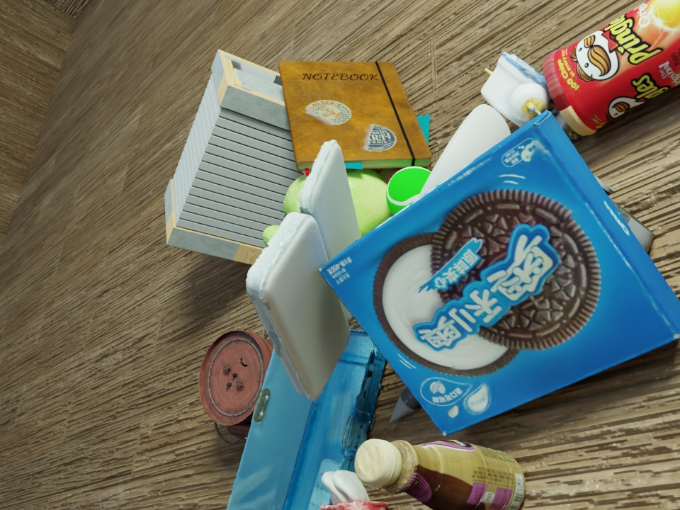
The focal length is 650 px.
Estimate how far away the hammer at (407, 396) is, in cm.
63.4
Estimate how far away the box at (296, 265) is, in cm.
63.4
